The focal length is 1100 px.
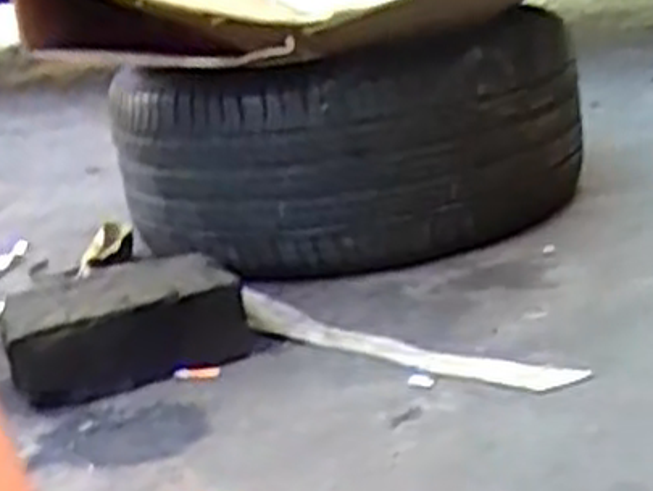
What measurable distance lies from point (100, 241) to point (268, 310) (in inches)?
20.52

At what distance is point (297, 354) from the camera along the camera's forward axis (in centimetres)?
130.8

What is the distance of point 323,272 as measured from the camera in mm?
1588

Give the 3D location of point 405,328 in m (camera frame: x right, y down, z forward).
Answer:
(0.095, 0.100, 1.317)

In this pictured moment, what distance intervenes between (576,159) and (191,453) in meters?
0.761

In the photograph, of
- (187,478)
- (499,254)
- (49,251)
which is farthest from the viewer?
(49,251)

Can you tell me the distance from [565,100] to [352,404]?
1.830ft

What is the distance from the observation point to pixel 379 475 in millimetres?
982

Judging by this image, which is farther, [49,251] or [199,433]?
[49,251]

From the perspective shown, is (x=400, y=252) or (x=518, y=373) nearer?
(x=518, y=373)

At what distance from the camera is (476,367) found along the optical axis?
1.166m

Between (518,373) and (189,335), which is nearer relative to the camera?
(518,373)

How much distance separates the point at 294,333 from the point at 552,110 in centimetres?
46.6

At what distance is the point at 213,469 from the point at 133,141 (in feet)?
2.448

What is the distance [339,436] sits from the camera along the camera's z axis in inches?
42.75

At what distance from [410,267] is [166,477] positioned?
1.935ft

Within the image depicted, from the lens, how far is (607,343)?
118.1cm

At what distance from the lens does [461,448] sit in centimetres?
97.0

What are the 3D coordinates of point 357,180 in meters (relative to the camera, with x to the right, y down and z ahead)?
(0.041, -0.086, 1.454)

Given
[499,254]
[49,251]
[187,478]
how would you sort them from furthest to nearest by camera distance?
[49,251]
[499,254]
[187,478]

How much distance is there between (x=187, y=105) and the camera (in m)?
1.538

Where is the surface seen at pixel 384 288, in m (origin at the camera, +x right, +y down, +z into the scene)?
(0.078, 0.057, 1.469)

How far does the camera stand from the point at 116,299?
1271 mm
